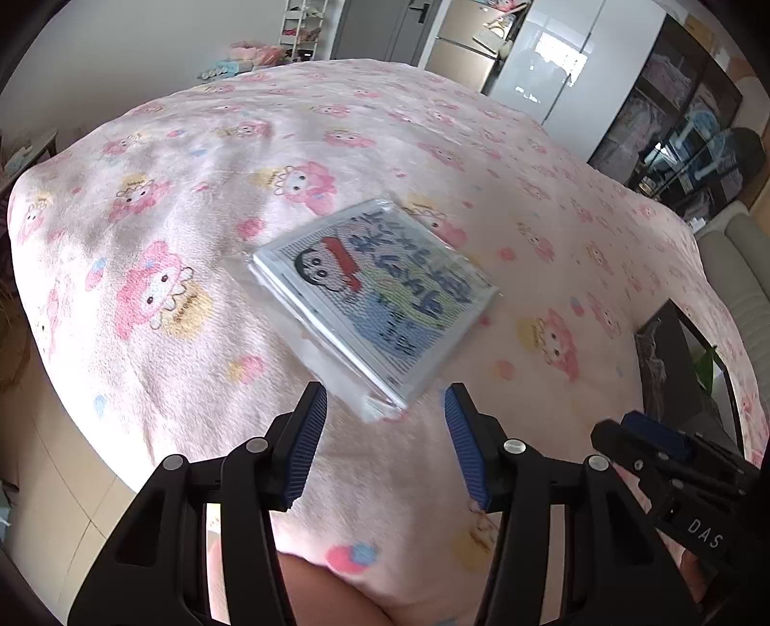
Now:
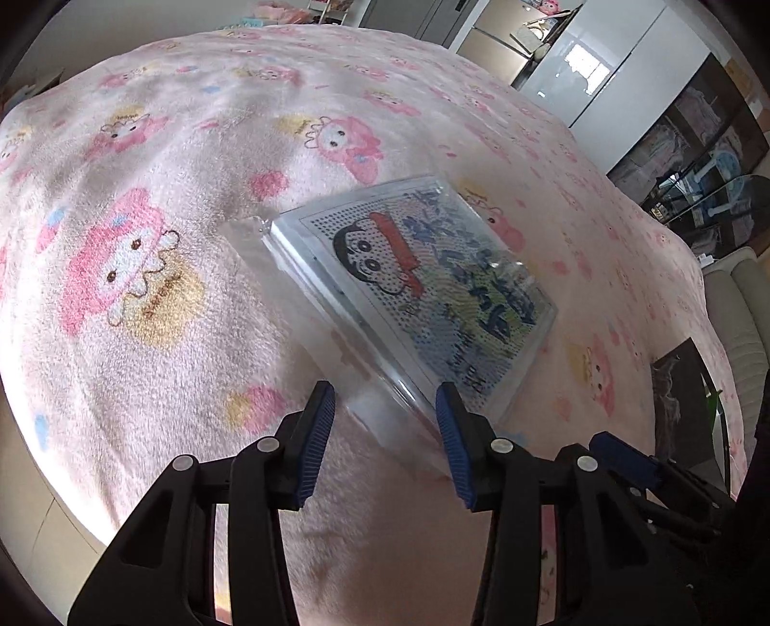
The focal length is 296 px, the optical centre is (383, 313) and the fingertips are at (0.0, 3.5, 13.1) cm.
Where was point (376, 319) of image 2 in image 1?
[324, 308]
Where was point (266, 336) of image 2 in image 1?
[253, 325]
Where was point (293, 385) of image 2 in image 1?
[270, 353]
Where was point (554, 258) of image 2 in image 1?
[501, 247]
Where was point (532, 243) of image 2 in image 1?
[476, 237]
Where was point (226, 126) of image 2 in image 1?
[215, 188]
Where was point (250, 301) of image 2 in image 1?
[242, 305]
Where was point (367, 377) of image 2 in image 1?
[320, 346]
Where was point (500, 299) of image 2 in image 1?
[434, 286]
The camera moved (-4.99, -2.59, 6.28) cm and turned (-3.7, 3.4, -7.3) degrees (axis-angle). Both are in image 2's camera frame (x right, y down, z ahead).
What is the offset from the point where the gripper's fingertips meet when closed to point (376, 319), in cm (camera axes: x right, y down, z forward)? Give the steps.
Same point in image 1: (324, 308)
Lens distortion: small
Without the rotation = (324, 308) rotated by (3.7, -3.4, 7.3) degrees = (308, 280)
Disparity in x = 308 - 376 = -68 px
Pixels from centre = 308 - 383 = -75 px
Depth = (focal length * move right - pixels from centre * move ahead) / disparity = (296 * (-4.99) - (-75) * 6.28) / (-68) = (-1477.04 - (-471)) / (-68) = -1006.04 / (-68) = 14.8 cm
Right of the camera = (x - centre x) * depth / focal length = (376 - 383) * 14.8 / 296 = -0.4 cm
Down from the camera = (y - centre y) * depth / focal length = (319 - 313) * 14.8 / 296 = 0.3 cm
Offset = (right, down, depth) - fingertips = (-0.4, 0.3, 14.8) - (0.0, 3.5, 13.1) = (-0.4, -3.2, 1.7) cm
Between the fingers? no
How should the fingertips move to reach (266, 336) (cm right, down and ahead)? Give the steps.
Same point in image 1: (253, 325)
Lens distortion: small
Without the rotation = (253, 325) rotated by (3.7, -3.4, 7.3) degrees = (232, 288)
Disparity in y = 288 - 336 = -48 px
Pixels from centre = 288 - 313 = -25 px
Depth = (focal length * move down - pixels from centre * move ahead) / disparity = (296 * (-2.59) - (-25) * 6.28) / (-48) = (-766.64 - (-157)) / (-48) = -609.64 / (-48) = 12.7 cm
Right of the camera ≈ -5.3 cm
Down from the camera ≈ 1.0 cm
Offset = (right, down, depth) - fingertips = (-5.3, 1.0, 12.7) - (0.0, 3.5, 13.1) = (-5.3, -2.5, -0.4) cm
Between the fingers? no
